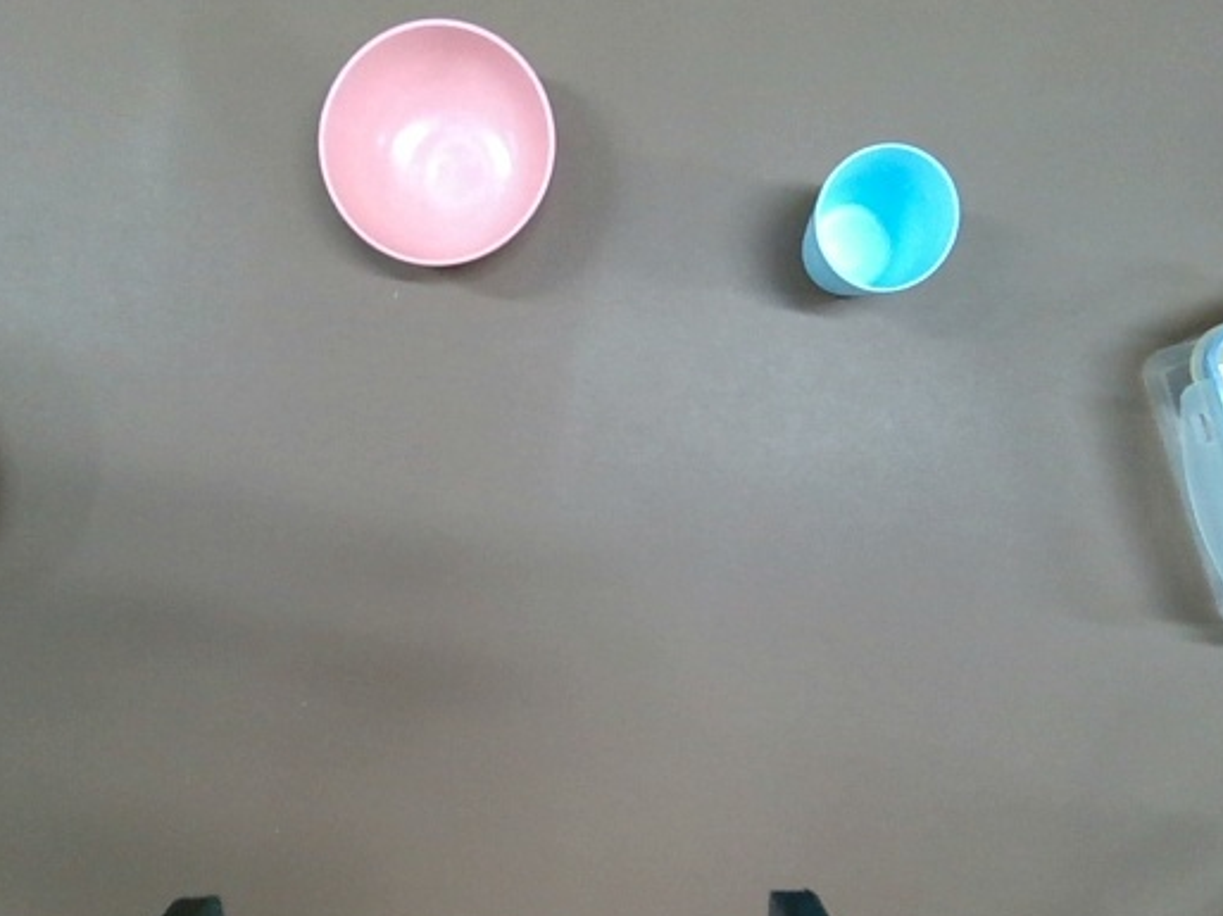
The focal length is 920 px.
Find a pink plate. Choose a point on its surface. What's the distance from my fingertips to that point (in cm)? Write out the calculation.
Where the fingertips would meet: pixel (501, 905), depth ≈ 16.4 cm
Pink plate: pixel (438, 132), depth ≈ 56.7 cm
Ahead = object depth - fingertip depth = 56.7 - 16.4 = 40.3 cm
Right of the fingertips ≈ -6.6 cm
Down from the fingertips ≈ -33.1 cm
Total distance = √(ahead² + right² + down²) = √(40.3² + (-6.6)² + (-33.1)²) = 52.6 cm
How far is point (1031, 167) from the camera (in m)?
0.57
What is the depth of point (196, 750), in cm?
63.6
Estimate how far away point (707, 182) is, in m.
0.58
